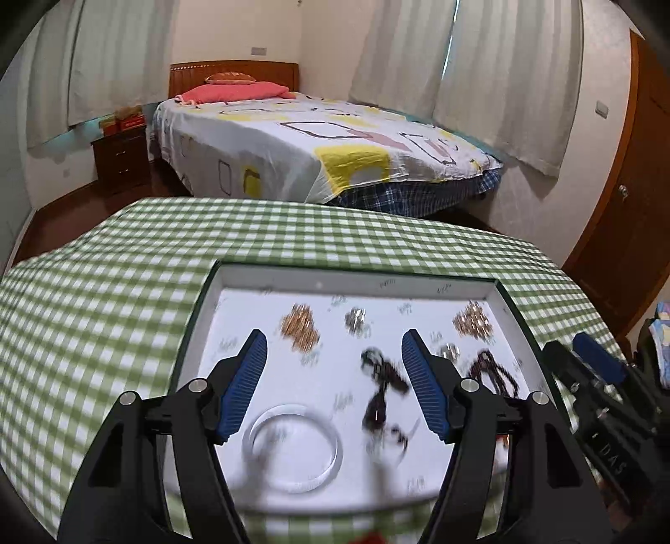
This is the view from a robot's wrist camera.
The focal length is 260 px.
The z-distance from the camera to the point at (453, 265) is thirty-seven centimetres.
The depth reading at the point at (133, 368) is sixteen centimetres.
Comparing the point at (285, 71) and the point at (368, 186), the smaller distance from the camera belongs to the point at (368, 186).
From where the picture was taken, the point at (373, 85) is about one hundred sixty-three centimetres away.
